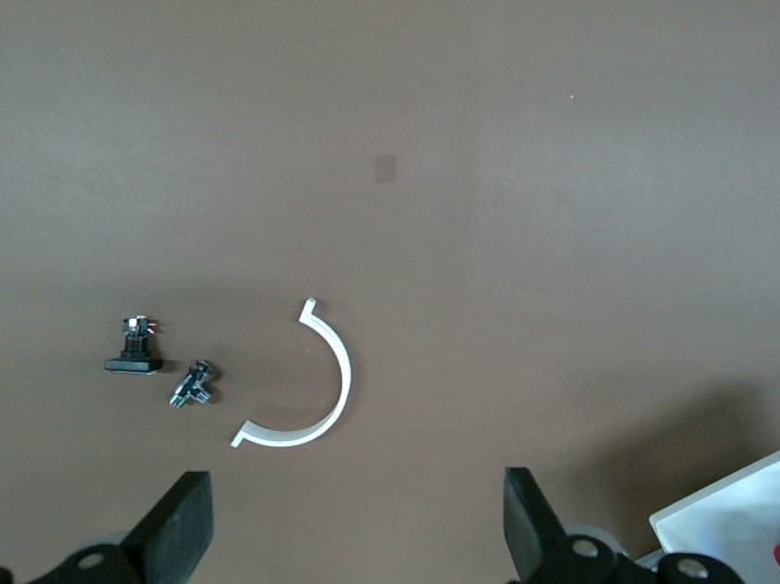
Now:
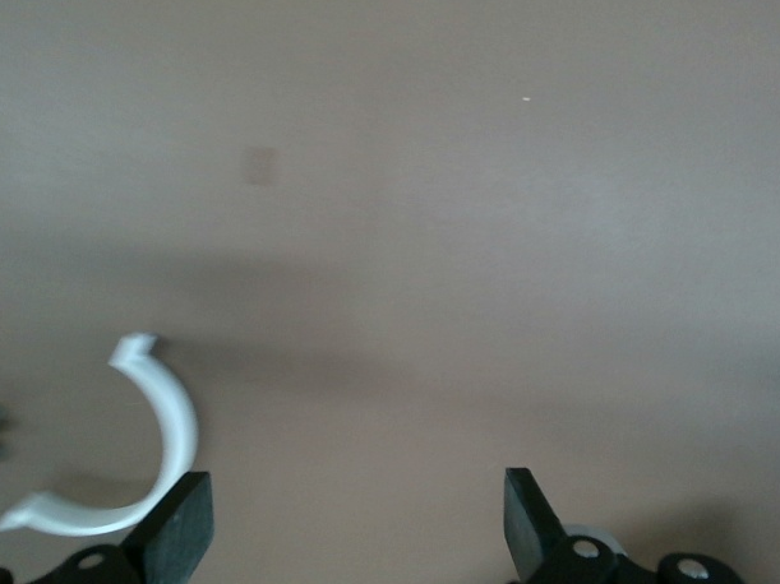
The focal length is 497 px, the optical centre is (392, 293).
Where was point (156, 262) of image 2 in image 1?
[316, 246]
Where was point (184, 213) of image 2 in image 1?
[334, 209]
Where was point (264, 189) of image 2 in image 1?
[389, 185]
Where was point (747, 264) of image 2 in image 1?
[749, 197]
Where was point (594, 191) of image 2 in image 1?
[628, 157]
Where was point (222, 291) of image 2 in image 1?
[365, 262]
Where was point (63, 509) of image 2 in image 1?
[266, 432]
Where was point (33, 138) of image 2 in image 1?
[224, 169]
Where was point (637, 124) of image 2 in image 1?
[655, 104]
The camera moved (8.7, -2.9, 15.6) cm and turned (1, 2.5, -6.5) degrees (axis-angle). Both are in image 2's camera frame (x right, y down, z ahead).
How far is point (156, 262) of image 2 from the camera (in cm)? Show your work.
Match in image 1: (316, 246)
Lens distortion: small
With the camera's turn undone = (316, 246) rotated by (-1, -2.5, 6.5) degrees = (299, 245)
Shift in x = 299 - 156 = 143 px
Pixels from centre = 299 - 392 = -93 px
Depth = (focal length * move right - pixels from centre * move ahead) / shift = (497 * 8.7 - (-93) * 15.6) / 143 = (4323.9 - (-1450.8)) / 143 = 5774.7 / 143 = 40.4 cm
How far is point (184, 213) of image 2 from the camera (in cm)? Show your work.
Match in image 1: (334, 209)
Lens distortion: small
With the camera's turn undone = (334, 209) rotated by (-1, -2.5, 6.5) degrees = (322, 210)
Shift in x = 322 - 184 = 138 px
Pixels from centre = 322 - 392 = -70 px
Depth = (focal length * move right - pixels from centre * move ahead) / shift = (497 * 8.7 - (-70) * 15.6) / 138 = (4323.9 - (-1092)) / 138 = 5415.9 / 138 = 39.2 cm
